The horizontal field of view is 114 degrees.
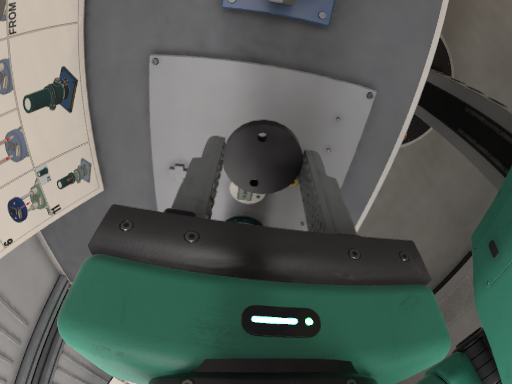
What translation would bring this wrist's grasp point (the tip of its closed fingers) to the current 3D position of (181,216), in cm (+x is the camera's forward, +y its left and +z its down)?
(-8.5, 2.8, 3.0)

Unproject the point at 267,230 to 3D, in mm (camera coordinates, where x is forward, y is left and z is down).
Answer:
(79, -4, 12)

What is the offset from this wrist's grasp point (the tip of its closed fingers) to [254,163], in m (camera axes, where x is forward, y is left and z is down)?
(-0.005, 0.005, 0.005)

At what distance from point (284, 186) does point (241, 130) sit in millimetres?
48

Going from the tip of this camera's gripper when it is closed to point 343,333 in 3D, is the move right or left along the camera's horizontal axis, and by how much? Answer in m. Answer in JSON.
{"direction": "right", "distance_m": 0.017}

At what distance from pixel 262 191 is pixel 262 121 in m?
0.05

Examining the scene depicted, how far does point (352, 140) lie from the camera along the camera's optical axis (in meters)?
0.30

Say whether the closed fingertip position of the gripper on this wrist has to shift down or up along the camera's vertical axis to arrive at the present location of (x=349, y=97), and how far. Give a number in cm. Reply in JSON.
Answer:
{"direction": "up", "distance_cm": 8.4}

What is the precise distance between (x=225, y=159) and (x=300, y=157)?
46 millimetres

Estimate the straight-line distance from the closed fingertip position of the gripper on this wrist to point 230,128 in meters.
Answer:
0.14

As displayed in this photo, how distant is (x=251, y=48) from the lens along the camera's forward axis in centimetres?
24.3

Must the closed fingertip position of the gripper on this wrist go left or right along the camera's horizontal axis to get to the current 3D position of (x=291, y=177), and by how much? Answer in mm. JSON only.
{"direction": "right", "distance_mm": 18}

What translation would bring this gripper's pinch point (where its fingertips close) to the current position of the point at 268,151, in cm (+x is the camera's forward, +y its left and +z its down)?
(-1.0, -0.3, -0.2)

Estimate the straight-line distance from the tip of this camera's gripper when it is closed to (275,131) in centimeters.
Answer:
2.3

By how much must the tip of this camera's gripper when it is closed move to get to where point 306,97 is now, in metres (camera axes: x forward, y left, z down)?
(0.105, -0.051, -0.082)

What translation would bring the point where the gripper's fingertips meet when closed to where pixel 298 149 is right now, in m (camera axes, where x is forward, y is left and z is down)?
(-0.011, -0.021, -0.003)

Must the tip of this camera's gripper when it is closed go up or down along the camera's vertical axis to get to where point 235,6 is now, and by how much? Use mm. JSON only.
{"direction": "up", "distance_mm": 159}

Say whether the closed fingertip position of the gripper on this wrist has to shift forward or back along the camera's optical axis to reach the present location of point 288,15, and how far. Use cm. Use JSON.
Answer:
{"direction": "forward", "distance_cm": 4.8}

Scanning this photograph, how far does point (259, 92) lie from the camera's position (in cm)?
26.6

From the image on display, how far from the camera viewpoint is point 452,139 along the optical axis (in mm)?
581
